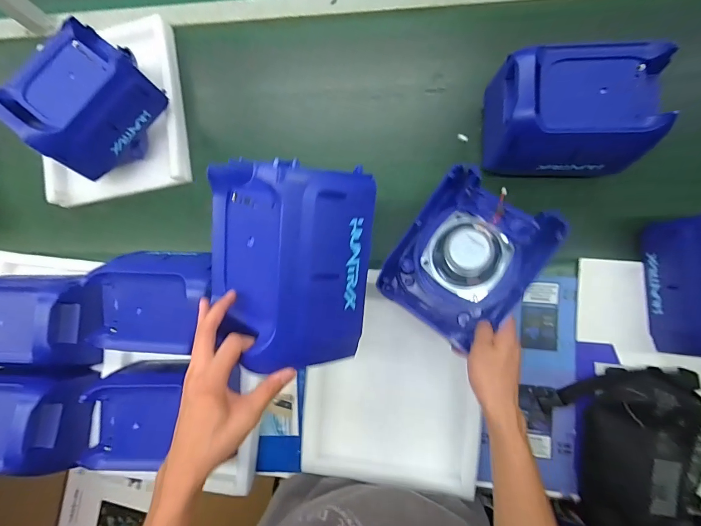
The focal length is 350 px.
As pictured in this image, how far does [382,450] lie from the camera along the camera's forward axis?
62.4 cm

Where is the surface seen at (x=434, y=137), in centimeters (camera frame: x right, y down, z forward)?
(15.7, -23.5, 65.8)

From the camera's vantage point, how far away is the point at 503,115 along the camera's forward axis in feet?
1.781

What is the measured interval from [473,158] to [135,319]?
648mm

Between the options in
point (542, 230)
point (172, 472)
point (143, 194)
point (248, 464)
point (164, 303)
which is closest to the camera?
point (172, 472)

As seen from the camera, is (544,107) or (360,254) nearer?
(360,254)

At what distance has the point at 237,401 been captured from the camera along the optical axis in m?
0.335

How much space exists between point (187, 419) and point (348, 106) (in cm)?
61.7

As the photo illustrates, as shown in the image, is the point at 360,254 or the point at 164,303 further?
the point at 164,303

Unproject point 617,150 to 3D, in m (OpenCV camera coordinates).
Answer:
(0.402, -0.170, 0.531)

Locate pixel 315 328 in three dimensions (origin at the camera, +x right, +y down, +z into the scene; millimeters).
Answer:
(-38, 70, 379)

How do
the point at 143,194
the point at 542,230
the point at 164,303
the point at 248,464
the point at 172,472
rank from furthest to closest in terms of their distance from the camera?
the point at 143,194
the point at 248,464
the point at 164,303
the point at 542,230
the point at 172,472

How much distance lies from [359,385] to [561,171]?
0.504 metres

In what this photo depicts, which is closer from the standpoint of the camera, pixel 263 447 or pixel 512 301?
pixel 512 301

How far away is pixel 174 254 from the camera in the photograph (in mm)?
610

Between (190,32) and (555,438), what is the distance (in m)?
1.082

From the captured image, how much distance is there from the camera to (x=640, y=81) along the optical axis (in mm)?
504

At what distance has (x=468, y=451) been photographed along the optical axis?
57.5cm

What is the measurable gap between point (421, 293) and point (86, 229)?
72.8cm

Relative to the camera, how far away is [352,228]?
36.8 centimetres

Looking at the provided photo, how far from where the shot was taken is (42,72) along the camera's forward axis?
59.2cm

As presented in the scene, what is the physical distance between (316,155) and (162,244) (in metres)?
0.404

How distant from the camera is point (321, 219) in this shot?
1.128 ft
